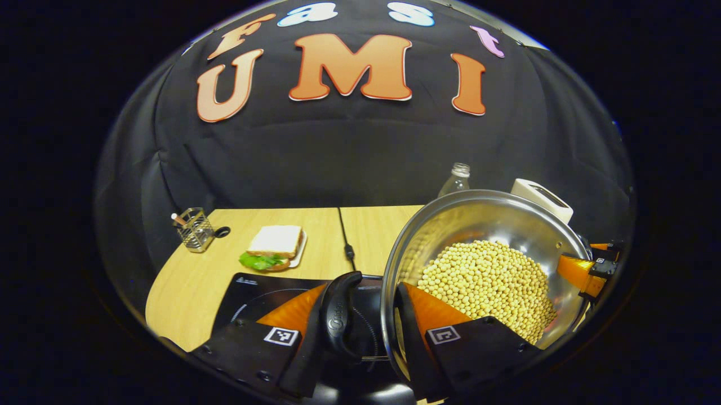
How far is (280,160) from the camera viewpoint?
1.645ft

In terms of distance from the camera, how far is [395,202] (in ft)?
2.004

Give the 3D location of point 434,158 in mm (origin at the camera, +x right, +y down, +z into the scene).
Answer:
(233, -163, 514)

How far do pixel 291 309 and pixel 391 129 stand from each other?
509 mm

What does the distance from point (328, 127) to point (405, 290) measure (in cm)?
48.1

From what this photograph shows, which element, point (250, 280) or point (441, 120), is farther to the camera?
point (441, 120)

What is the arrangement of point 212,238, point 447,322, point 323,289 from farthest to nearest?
point 212,238 > point 323,289 > point 447,322

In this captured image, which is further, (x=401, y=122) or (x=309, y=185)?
(x=309, y=185)

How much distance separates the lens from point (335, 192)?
22.72 inches

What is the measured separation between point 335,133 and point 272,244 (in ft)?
1.209

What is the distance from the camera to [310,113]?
1.403 ft

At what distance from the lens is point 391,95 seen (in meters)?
0.406

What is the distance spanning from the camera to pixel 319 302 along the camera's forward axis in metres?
0.103

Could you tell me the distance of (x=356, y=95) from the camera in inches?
16.01

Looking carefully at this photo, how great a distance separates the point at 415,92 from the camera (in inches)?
15.74

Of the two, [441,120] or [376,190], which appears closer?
[441,120]

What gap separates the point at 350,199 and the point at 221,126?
0.543 metres

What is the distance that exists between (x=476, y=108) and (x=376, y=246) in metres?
0.585

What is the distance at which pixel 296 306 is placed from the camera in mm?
94

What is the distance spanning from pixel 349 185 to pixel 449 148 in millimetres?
351

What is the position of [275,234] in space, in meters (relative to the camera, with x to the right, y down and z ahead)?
(-0.198, 0.081, 0.376)

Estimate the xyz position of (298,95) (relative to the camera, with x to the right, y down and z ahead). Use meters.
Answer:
(-0.173, -0.341, 0.389)

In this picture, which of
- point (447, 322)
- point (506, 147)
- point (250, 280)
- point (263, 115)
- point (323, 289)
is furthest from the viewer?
point (506, 147)
